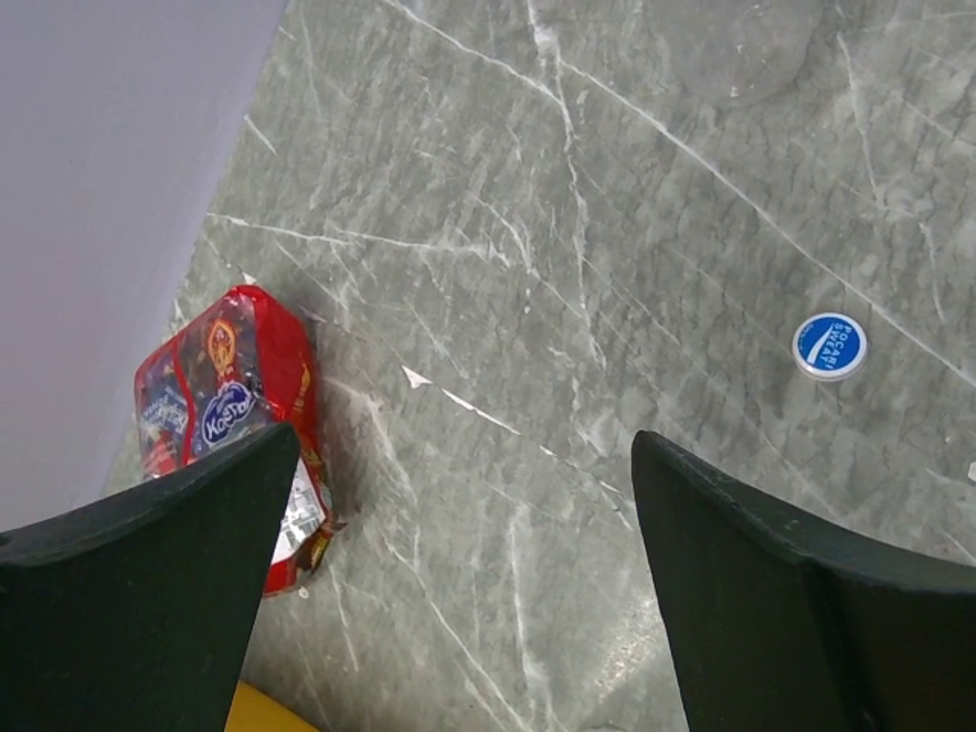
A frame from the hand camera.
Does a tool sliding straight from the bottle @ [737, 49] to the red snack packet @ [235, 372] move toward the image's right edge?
no
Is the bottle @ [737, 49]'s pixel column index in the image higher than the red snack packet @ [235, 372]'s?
yes
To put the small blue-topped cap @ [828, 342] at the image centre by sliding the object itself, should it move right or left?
left
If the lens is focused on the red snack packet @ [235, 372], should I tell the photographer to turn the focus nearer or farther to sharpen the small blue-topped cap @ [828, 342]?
nearer
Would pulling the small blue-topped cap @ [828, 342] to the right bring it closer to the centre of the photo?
no
